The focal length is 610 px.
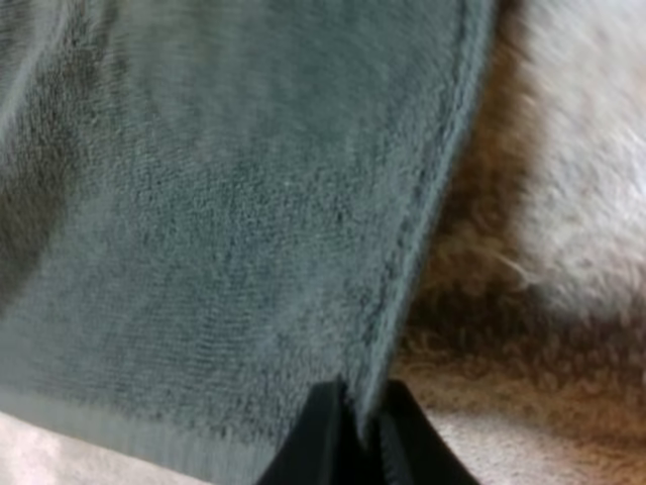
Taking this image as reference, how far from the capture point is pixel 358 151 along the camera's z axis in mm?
123

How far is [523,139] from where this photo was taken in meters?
0.12

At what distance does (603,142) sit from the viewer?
108 mm

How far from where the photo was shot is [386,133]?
0.389 ft

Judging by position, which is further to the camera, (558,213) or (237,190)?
(237,190)

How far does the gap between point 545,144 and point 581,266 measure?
23 millimetres

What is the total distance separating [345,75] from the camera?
0.12m

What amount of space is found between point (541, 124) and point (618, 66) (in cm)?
1.6

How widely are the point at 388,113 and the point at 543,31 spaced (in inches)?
1.21

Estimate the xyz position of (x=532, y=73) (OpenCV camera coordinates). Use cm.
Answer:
(3.7, -3.3, 11.4)

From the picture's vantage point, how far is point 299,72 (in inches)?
5.07

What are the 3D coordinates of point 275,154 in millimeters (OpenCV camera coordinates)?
(-12, -21, 135)

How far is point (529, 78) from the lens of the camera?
0.375 feet

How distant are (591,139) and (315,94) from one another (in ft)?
0.18

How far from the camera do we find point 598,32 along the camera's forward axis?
106 millimetres

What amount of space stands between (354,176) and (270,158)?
0.073 ft

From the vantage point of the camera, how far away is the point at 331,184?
0.13 meters

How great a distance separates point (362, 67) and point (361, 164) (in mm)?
19

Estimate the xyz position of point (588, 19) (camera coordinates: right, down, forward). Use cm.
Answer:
(4.4, -4.0, 10.6)

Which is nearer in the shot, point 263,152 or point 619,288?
point 619,288

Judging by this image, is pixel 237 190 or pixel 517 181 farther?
pixel 237 190
